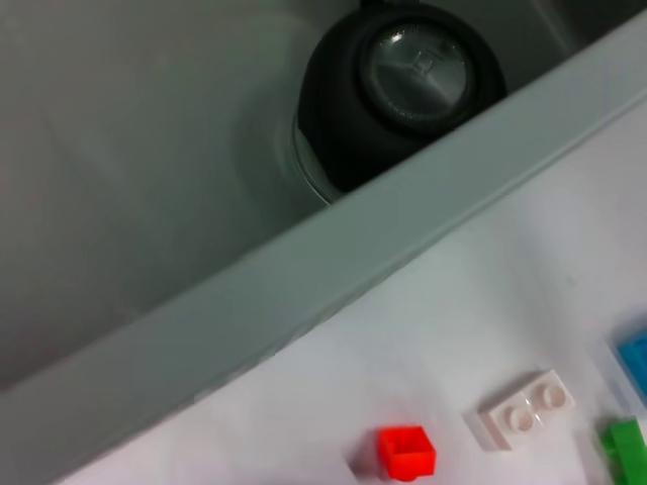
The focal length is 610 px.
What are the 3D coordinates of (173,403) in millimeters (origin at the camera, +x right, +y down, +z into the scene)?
(-15, 16, 65)

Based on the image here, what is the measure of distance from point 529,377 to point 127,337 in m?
0.201

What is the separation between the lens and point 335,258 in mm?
72

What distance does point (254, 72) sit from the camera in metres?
0.252

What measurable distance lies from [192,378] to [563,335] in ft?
0.685

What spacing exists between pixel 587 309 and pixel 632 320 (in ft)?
0.062

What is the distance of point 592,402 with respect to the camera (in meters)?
0.237

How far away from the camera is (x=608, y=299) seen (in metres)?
0.250

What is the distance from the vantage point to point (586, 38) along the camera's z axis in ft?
0.883

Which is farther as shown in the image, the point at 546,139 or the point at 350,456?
the point at 350,456

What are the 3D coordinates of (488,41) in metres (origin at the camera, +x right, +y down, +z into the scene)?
(0.075, -0.090, 0.272)

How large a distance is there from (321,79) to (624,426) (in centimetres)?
16.2

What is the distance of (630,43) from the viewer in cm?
8.8

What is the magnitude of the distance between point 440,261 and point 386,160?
5.9 centimetres

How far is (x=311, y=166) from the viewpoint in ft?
0.776

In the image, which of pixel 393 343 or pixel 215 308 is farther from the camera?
pixel 393 343

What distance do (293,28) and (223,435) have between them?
0.545ft

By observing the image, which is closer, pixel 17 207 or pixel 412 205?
pixel 412 205

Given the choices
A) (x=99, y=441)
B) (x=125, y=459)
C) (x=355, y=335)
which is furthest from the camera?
(x=355, y=335)

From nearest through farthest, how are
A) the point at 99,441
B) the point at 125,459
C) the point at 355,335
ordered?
1. the point at 99,441
2. the point at 125,459
3. the point at 355,335

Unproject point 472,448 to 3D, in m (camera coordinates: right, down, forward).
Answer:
(0.056, 0.073, 0.225)

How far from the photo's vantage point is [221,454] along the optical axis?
0.211 metres

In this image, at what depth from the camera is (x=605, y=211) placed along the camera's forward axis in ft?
0.858
